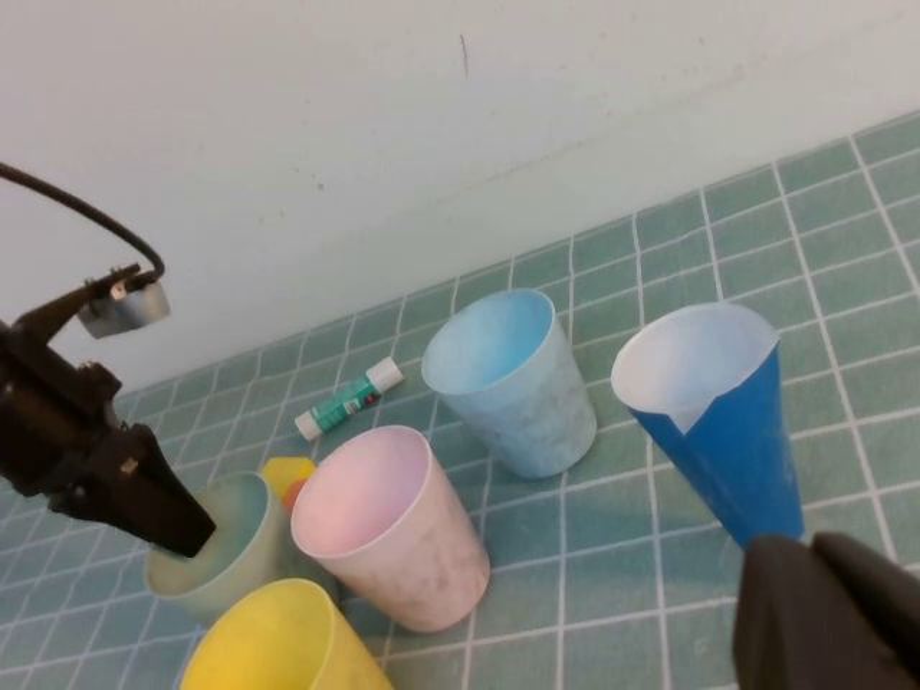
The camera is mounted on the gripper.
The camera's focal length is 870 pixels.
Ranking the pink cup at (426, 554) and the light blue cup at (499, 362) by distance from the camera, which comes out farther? I think the light blue cup.
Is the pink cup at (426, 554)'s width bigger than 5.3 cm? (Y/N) Y
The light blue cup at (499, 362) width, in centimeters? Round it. About 7 cm.
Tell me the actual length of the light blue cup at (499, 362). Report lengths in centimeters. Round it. Roughly 11 cm at its longest.
